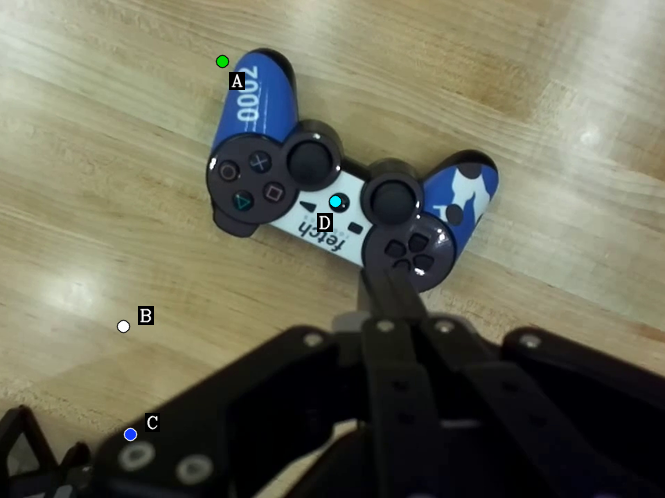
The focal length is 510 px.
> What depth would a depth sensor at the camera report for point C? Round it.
3 inches.
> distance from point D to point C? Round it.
7 inches.
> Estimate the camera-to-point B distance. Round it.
13 inches.
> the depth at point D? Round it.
10 inches.
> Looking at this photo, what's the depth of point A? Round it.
11 inches.
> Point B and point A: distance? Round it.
7 inches.
